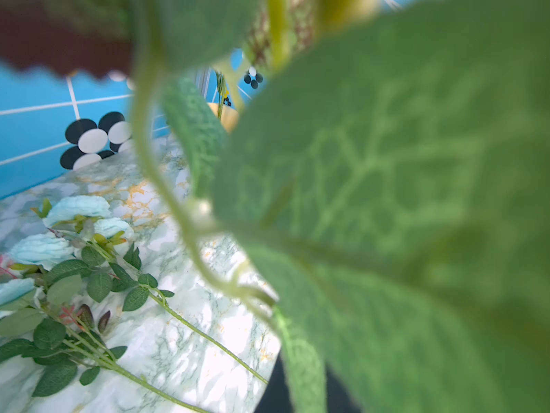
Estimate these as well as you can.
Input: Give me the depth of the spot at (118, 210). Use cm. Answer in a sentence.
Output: The depth of the spot at (118, 210) is 52.9 cm.
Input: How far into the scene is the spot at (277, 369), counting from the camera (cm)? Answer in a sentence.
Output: The spot at (277, 369) is at a depth of 6.8 cm.
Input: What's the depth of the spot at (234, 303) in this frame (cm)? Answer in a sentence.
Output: Looking through the camera, the spot at (234, 303) is about 50.1 cm away.
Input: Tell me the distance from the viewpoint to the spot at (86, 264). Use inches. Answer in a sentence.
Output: The estimated depth of the spot at (86, 264) from the camera is 16.2 in.
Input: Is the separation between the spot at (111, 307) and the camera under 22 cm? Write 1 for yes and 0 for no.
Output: 0
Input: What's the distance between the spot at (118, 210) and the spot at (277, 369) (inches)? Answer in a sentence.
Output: The distance separating the spot at (118, 210) and the spot at (277, 369) is roughly 22.2 in.
